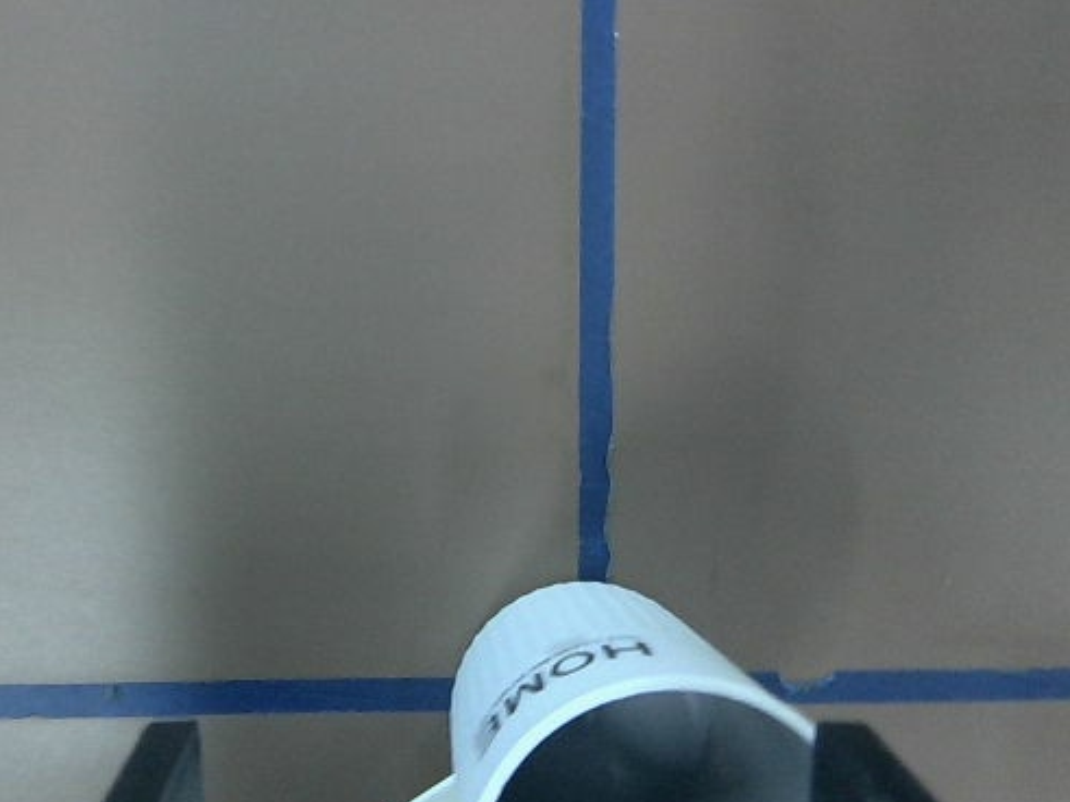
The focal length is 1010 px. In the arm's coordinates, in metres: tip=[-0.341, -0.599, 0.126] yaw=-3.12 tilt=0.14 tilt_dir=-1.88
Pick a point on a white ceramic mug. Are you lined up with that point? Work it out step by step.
White ceramic mug: pixel (628, 772)
Going straight down, the gripper lands at: (447, 592)
Offset right in the picture ≈ 0.051 m
Offset up in the picture ≈ -0.052 m
Picture right, in the arm's axes = (cos(yaw), sin(yaw)) = (cos(-3.12), sin(-3.12)) = (-1.000, -0.022)
Picture up, in the arm's axes = (-sin(yaw), cos(yaw)) = (0.022, -1.000)
Move = offset right × picture right + offset up × picture up = 0.051 × (-1.000, -0.022) + (-0.052) × (0.022, -1.000) = (-0.052, 0.051) m
Goal = tip + move = (-0.341, -0.599) + (-0.052, 0.051) = (-0.393, -0.548) m
Length of the move = √((-0.052)² + 0.051²) = 0.073 m
Lined up (within 0.02 m)? 0.073 ≥ 0.02, so no
